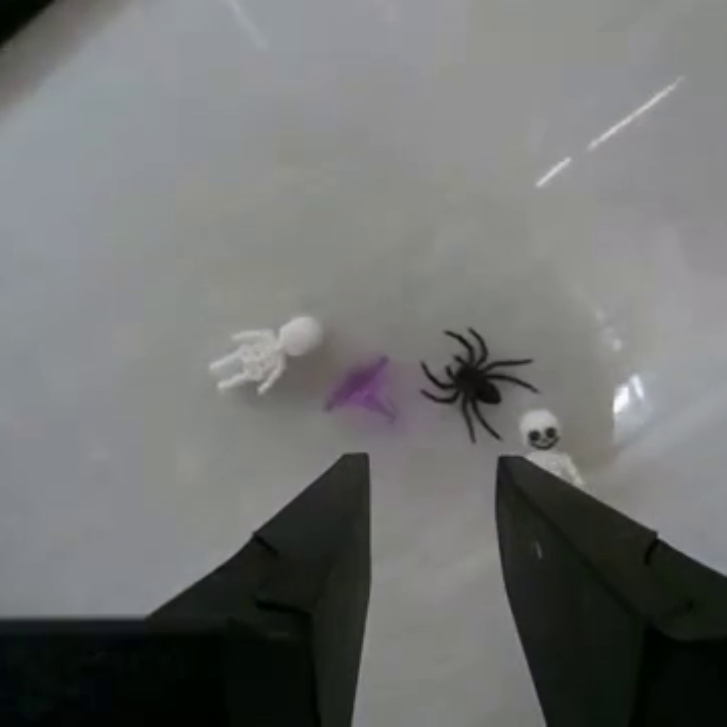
State the lateral offset of the tiny white skull at 540,433 with respect to the gripper tips.
=> right by 1.5 inches
What's the straight-line gap from fingertip to the black spider at 475,380?
=> 3.7 inches
